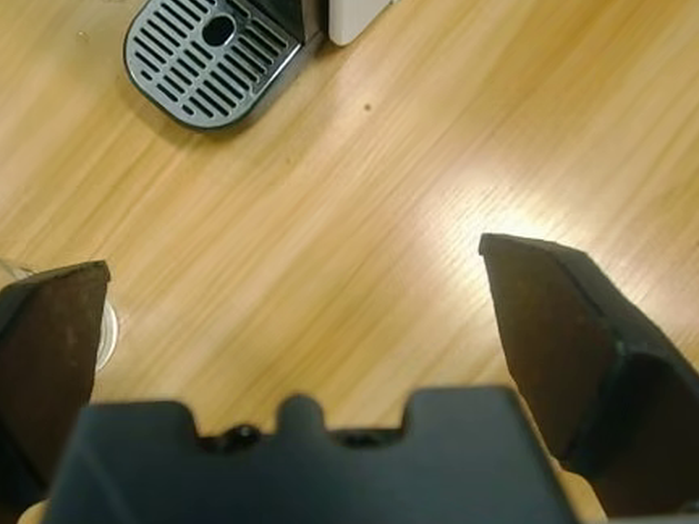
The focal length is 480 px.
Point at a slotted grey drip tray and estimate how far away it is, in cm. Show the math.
Location: (204, 50)
Edges: (146, 4), (258, 99)
Size in the image = √((258 - 146)² + (99 - 4)²) = 147 px
Physical size ≈ 8.3 cm
Depth = focal length × physical size / size in the image = 480 × 8.3 / 147 = 27.1 cm
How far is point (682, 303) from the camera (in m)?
0.27
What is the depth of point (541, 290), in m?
0.10
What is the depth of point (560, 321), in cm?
8.9
